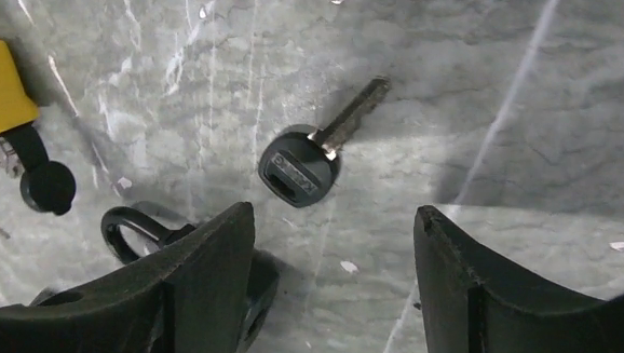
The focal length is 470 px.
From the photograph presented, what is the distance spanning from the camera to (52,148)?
236 millimetres

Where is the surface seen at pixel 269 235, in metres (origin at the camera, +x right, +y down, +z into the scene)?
(-0.018, 0.025, 0.203)

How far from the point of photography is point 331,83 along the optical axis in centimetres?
14.7

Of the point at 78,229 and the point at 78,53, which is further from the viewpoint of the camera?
the point at 78,229

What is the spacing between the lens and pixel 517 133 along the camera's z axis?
0.129 metres

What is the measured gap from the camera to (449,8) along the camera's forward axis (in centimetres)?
11.8

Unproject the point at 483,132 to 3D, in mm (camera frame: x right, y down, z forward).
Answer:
(51, -13, 134)

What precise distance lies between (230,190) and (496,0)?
127mm

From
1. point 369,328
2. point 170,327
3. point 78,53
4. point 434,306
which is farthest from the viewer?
point 369,328

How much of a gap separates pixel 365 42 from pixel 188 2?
0.061m

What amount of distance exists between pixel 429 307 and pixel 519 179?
0.050m

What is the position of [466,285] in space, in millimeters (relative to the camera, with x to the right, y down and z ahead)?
(27, 19, 80)

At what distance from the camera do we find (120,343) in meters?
0.067

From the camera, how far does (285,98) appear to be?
0.158 meters

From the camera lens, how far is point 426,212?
12.9 cm

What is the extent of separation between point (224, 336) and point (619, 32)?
120 mm

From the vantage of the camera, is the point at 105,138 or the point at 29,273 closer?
the point at 105,138

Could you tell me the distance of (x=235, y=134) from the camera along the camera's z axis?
0.178 meters

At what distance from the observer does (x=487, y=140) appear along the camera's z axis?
0.442 ft

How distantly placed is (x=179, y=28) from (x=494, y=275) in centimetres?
12.9

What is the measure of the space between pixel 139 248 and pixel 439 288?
19.3 cm

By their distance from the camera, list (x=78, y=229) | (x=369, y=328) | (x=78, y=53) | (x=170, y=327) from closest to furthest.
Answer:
(x=170, y=327), (x=78, y=53), (x=369, y=328), (x=78, y=229)

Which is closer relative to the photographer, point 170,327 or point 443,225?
point 170,327
